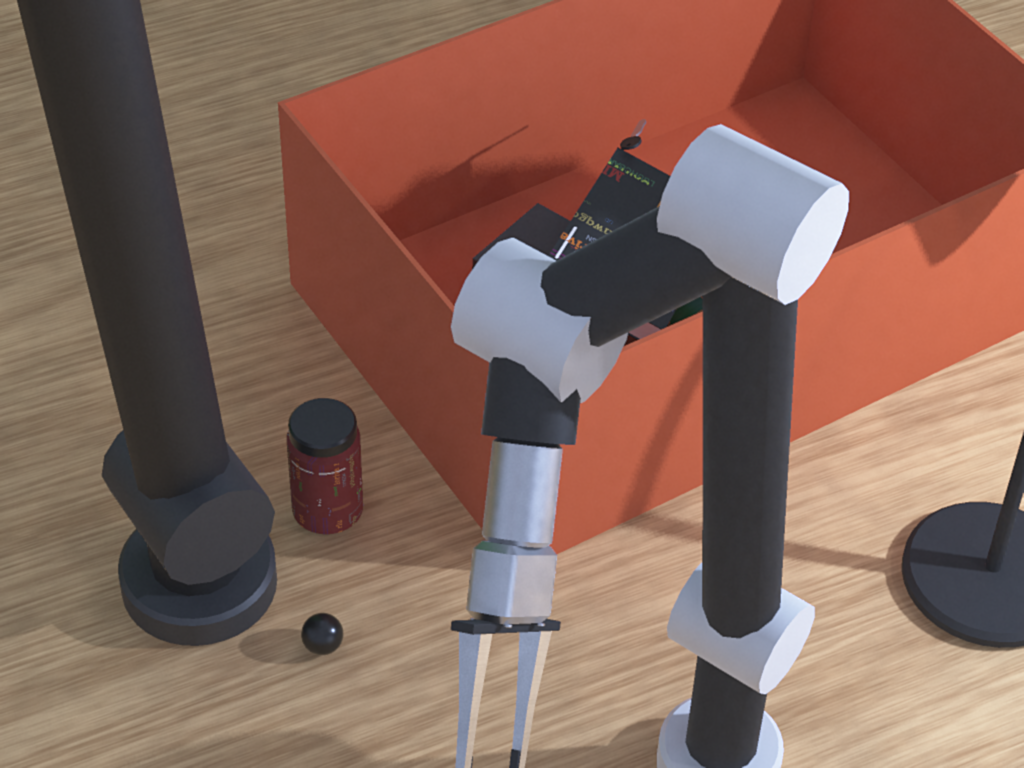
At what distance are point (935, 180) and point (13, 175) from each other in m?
0.90

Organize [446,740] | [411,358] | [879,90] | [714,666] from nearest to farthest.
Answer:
1. [714,666]
2. [446,740]
3. [411,358]
4. [879,90]

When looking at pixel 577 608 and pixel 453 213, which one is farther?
pixel 453 213

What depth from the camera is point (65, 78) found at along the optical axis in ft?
4.57

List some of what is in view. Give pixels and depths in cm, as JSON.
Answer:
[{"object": "key", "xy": [634, 137], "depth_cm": 201.8}, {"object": "jar", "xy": [325, 466], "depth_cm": 182.2}]

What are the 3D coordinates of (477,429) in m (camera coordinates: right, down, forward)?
(-0.028, 0.037, 1.820)

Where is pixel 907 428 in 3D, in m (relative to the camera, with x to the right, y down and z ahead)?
(0.351, 0.040, 1.990)

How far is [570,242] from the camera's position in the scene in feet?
6.33

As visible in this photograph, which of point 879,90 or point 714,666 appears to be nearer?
point 714,666

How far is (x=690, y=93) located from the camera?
2230mm

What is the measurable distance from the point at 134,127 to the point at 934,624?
2.637 ft

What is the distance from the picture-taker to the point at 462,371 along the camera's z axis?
179.9 cm

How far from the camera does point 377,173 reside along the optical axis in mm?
2057

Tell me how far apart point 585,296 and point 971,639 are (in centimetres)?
69.1

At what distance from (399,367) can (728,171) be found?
2.456ft

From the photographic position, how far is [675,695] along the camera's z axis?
1.79 meters

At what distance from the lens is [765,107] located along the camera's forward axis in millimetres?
2280

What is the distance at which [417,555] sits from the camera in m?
1.88
